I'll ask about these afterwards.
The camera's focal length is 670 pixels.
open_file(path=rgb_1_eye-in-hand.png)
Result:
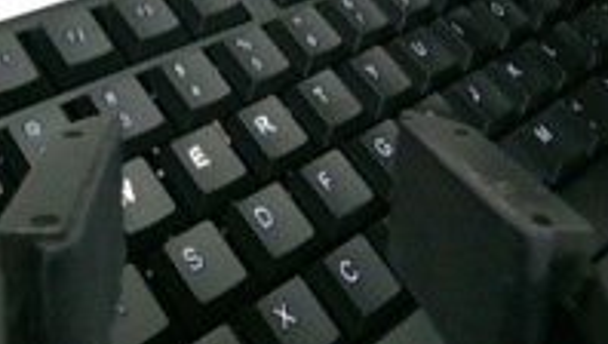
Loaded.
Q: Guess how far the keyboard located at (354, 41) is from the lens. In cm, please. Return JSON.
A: {"result_cm": 18.0}
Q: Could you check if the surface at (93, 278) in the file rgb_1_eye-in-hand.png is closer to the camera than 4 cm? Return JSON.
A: {"result": false}
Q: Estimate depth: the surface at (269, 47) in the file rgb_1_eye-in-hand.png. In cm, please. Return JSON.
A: {"result_cm": 16.5}
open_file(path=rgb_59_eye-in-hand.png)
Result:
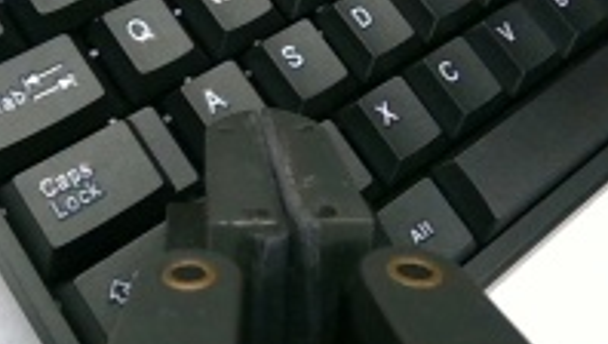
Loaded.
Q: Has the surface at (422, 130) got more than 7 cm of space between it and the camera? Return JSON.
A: {"result": true}
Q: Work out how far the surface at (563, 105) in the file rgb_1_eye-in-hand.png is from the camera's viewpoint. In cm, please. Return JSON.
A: {"result_cm": 19.6}
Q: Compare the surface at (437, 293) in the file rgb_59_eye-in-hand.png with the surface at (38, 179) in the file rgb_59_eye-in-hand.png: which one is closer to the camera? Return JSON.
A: {"result": "surface at (437, 293) in the file rgb_59_eye-in-hand.png"}
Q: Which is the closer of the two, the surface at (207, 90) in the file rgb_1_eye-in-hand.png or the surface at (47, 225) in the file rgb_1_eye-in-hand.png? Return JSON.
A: {"result": "surface at (47, 225) in the file rgb_1_eye-in-hand.png"}
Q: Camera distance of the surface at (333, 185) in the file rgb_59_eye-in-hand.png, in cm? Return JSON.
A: {"result_cm": 8.2}
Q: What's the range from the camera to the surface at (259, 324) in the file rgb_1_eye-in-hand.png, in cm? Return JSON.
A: {"result_cm": 13.1}
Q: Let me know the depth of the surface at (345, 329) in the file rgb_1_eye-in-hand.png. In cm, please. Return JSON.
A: {"result_cm": 14.1}
